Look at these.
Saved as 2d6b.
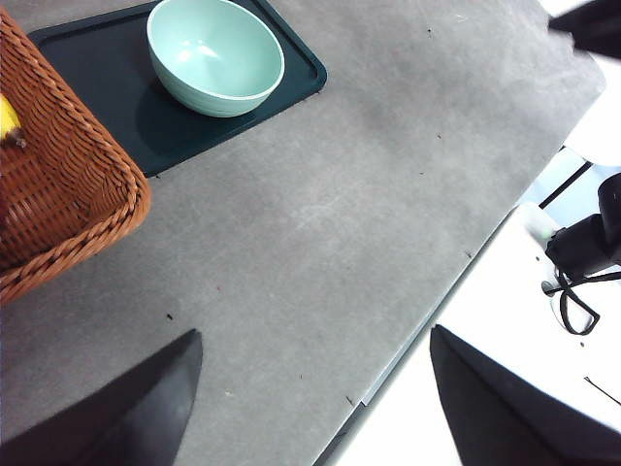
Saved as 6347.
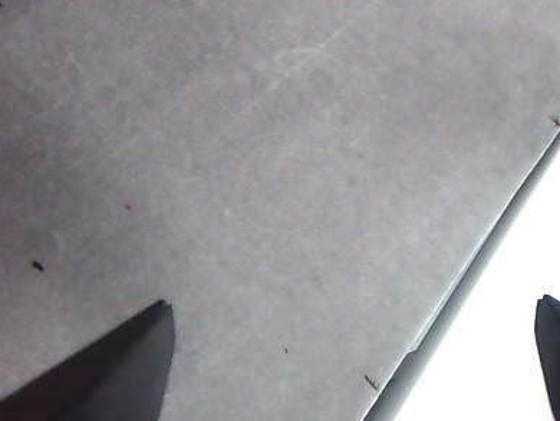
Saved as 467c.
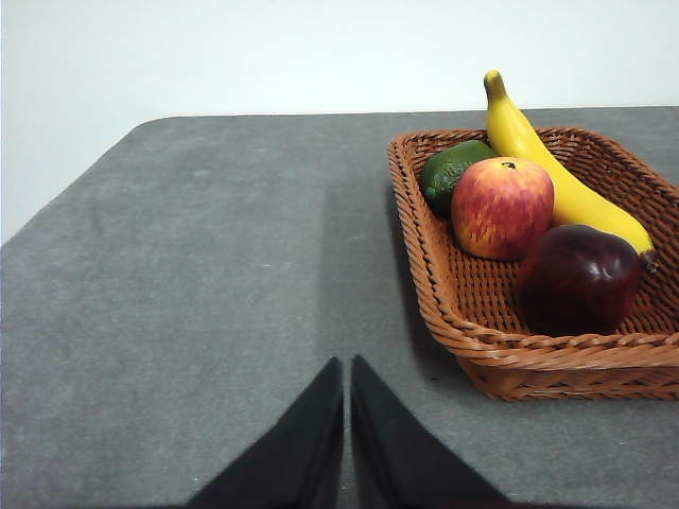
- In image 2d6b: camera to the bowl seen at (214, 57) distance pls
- 452 millimetres
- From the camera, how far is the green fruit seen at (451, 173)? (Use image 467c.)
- 384 millimetres
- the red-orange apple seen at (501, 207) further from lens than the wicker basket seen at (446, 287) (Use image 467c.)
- Yep
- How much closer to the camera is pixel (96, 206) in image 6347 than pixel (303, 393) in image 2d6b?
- 50 millimetres
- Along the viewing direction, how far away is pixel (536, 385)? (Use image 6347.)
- 351 millimetres
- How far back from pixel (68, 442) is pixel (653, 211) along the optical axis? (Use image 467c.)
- 101 millimetres
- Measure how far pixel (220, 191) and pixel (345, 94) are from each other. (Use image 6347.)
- 95 millimetres
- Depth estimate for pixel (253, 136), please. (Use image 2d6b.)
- 440 millimetres
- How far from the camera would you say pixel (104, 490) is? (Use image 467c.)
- 220 millimetres
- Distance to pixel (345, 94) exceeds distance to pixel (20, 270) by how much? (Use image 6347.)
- 78 millimetres
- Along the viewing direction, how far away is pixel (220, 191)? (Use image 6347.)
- 321 millimetres
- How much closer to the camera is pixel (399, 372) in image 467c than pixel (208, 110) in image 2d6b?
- 118 millimetres
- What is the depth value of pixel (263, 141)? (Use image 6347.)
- 335 millimetres
